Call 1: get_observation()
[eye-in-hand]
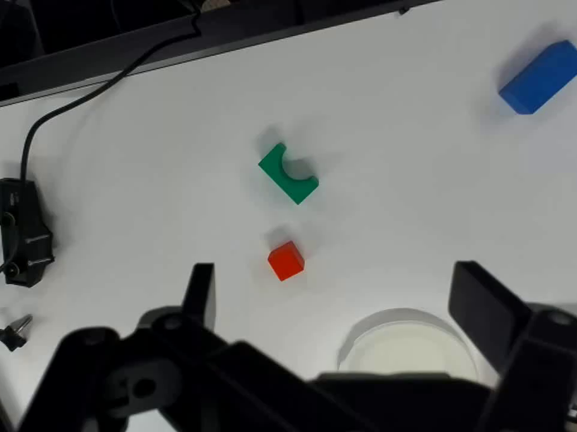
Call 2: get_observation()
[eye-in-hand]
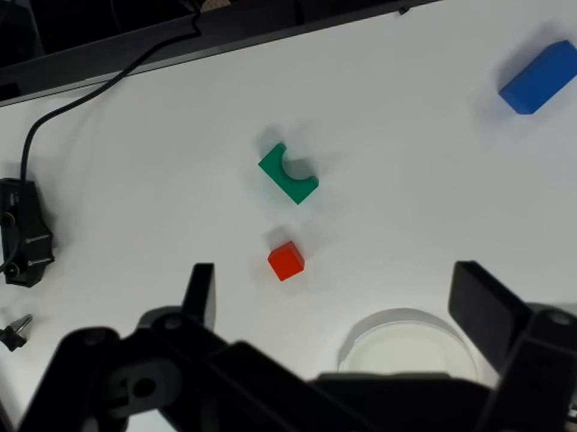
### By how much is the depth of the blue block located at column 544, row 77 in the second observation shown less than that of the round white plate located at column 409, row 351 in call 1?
111 mm.

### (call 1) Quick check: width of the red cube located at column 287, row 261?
35 mm.

